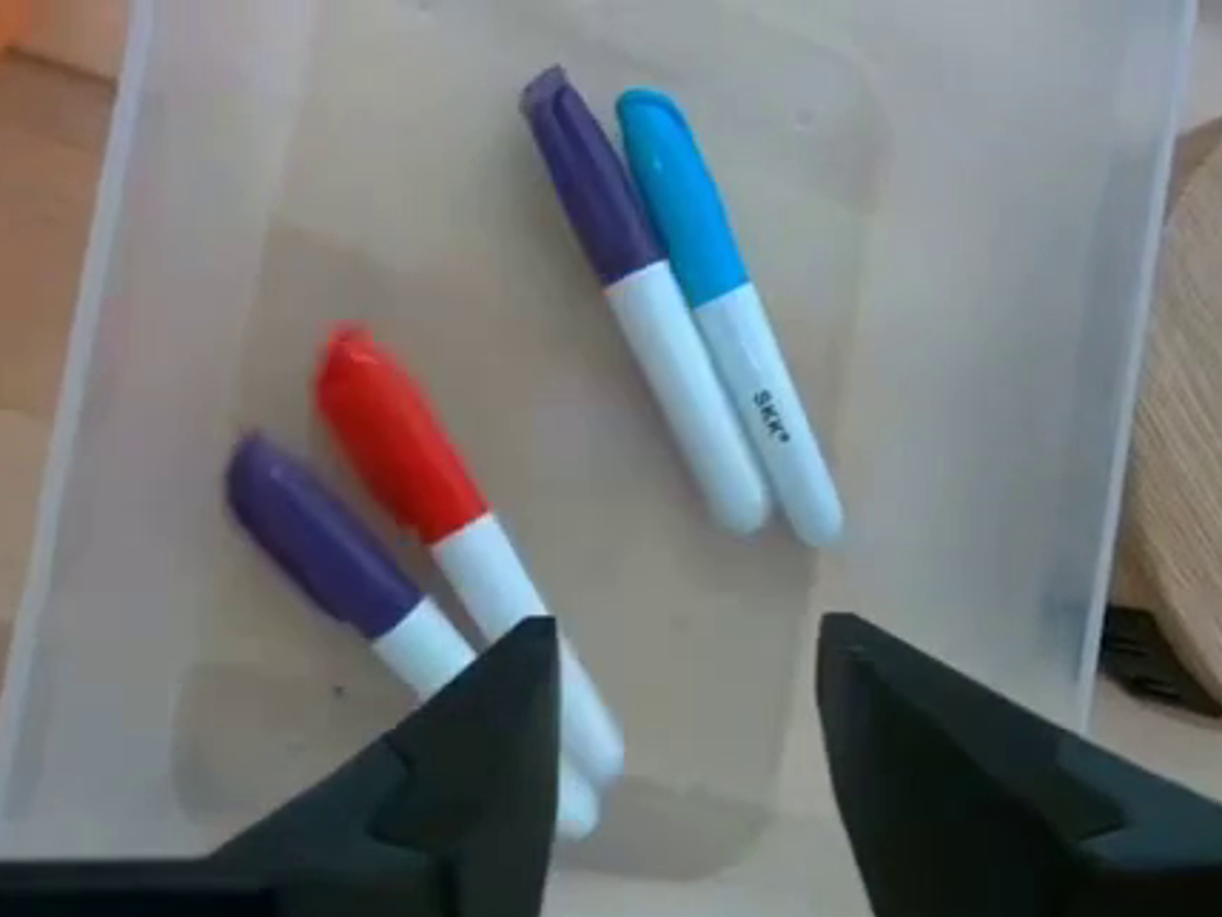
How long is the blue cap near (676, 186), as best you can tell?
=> ~0.039 meters
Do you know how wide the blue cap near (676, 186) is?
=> ~0.012 meters
